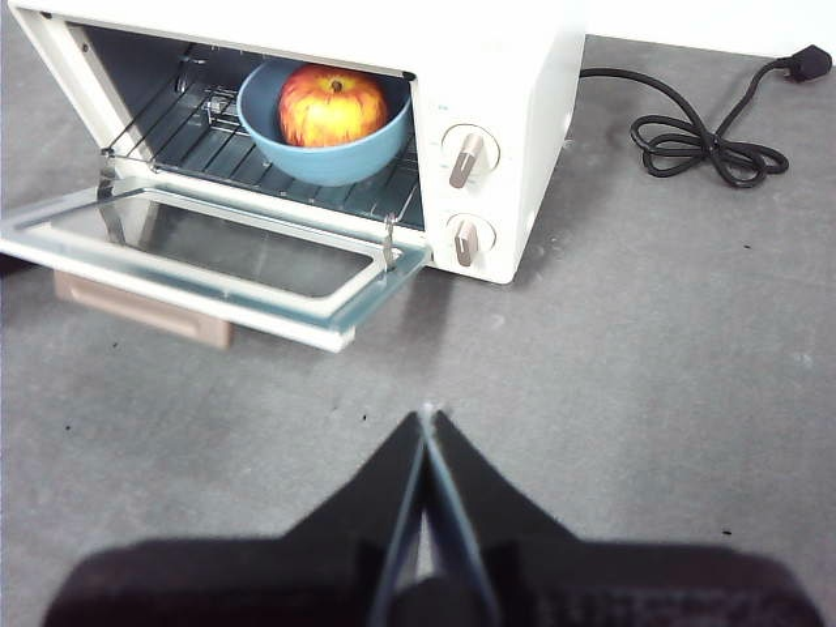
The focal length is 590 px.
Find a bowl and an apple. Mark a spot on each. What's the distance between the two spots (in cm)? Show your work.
Bowl: pixel (344, 163), depth ~ 39.0 cm
Apple: pixel (329, 105), depth ~ 38.4 cm
Gap across the image ~ 3.7 cm
Depth gap = 39.0 - 38.4 = 0.6 cm
Total distance = sqrt(gap across the image**2 + depth gap**2) = sqrt(3.7**2 + 0.6**2) = 3.7 cm
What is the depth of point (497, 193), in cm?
38.3
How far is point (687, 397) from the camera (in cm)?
42.7
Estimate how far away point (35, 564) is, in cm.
38.5
